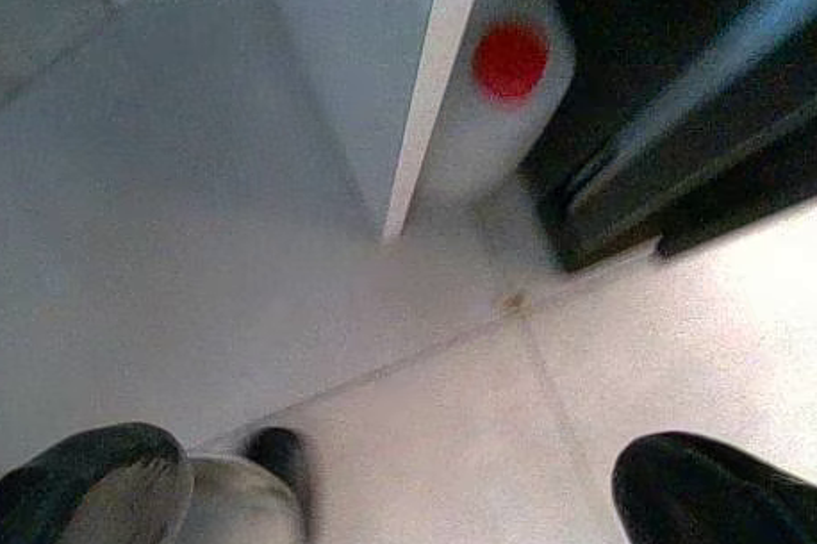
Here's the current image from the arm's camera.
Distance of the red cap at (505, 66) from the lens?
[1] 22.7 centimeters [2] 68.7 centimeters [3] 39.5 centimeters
3
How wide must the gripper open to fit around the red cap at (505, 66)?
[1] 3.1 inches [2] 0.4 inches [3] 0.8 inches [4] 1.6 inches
4
